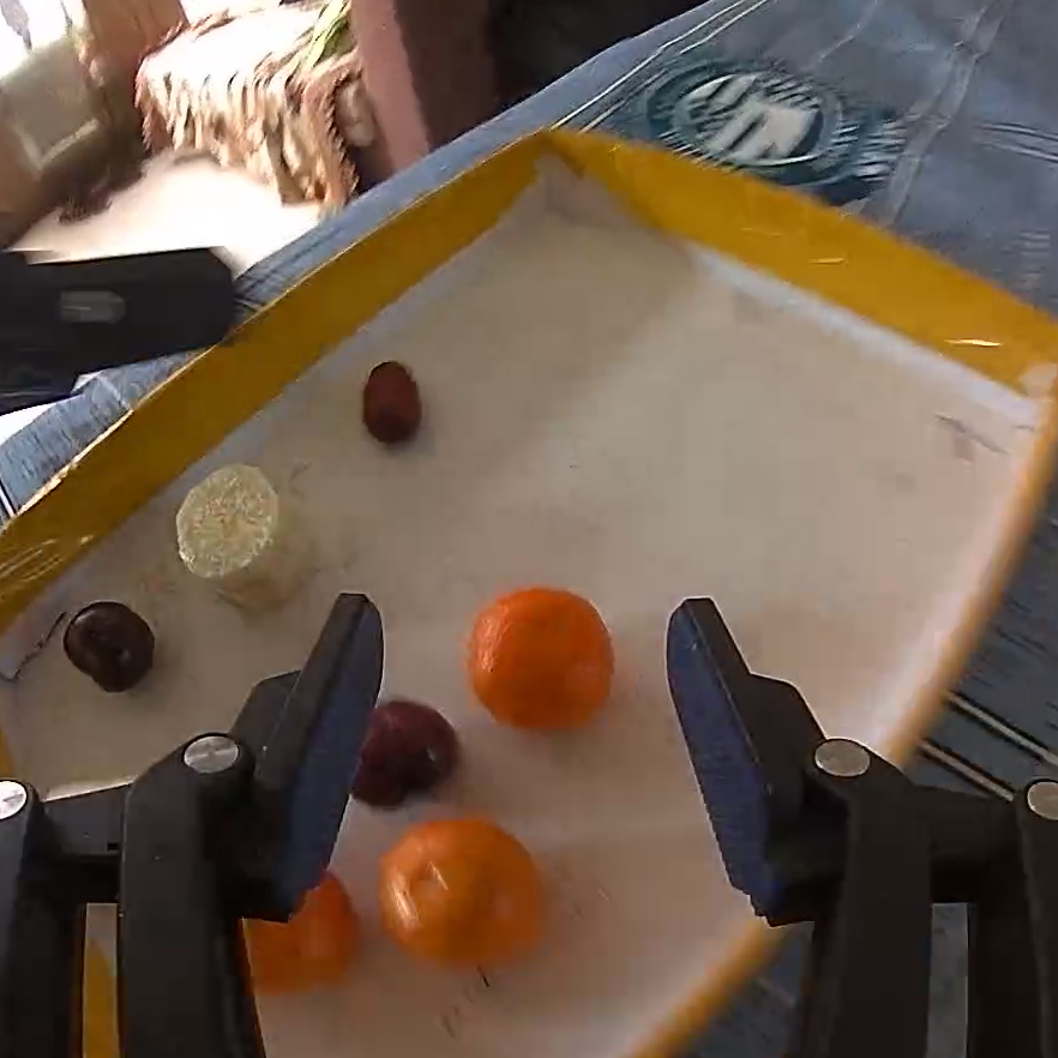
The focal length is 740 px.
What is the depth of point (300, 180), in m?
1.75
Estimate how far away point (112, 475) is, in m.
0.22
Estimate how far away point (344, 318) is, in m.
0.27
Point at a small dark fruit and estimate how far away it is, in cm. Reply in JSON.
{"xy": [108, 642], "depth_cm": 18.7}
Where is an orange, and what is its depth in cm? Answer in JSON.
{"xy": [541, 647], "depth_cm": 16.3}
